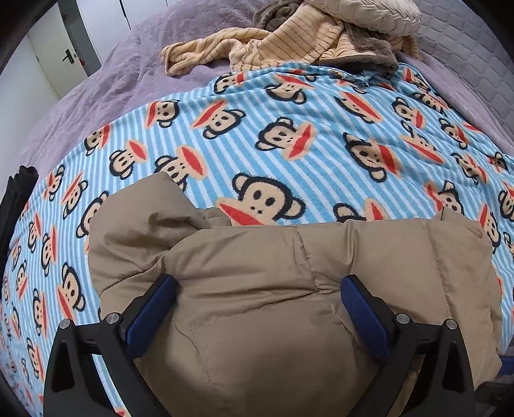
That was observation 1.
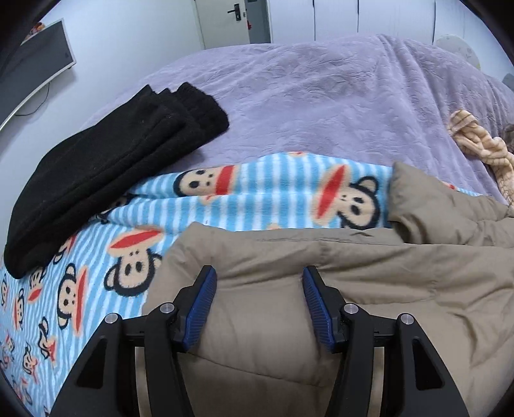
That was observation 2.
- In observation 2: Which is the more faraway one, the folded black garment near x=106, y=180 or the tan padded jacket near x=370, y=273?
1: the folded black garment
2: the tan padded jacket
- 1
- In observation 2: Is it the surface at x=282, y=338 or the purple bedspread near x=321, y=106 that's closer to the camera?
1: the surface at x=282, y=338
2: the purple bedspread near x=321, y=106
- 1
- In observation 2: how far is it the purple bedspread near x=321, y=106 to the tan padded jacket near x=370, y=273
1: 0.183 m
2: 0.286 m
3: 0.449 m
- 2
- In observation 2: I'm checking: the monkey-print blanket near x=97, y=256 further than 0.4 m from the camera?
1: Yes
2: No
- 2
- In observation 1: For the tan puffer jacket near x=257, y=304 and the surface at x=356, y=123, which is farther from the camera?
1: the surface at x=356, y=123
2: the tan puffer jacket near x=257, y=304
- 1
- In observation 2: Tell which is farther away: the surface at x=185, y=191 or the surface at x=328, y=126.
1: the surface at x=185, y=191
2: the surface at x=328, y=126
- 2
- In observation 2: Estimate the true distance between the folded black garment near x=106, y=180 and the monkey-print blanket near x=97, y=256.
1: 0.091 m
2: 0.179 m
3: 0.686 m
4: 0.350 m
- 1
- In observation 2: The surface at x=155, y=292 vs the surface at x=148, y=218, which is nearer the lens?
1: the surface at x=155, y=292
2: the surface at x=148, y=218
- 1
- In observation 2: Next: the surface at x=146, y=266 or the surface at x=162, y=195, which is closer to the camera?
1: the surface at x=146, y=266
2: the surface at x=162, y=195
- 1
